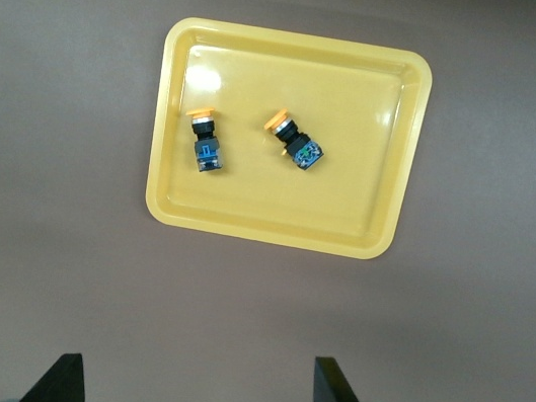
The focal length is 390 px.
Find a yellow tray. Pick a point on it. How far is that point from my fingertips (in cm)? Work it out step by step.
Where the fingertips would meet: pixel (202, 364), depth ≈ 16.4 cm
Yellow tray: pixel (358, 96), depth ≈ 51.1 cm
Ahead = object depth − fingertip depth = 51.1 − 16.4 = 34.7 cm
Right of the fingertips ≈ 18.0 cm
Down from the fingertips ≈ -22.4 cm
Total distance = √(ahead² + right² + down²) = √(34.7² + 18.0² + (-22.4)²) = 45.1 cm
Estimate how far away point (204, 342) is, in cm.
59.0
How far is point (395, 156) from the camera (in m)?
0.51
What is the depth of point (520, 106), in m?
0.50
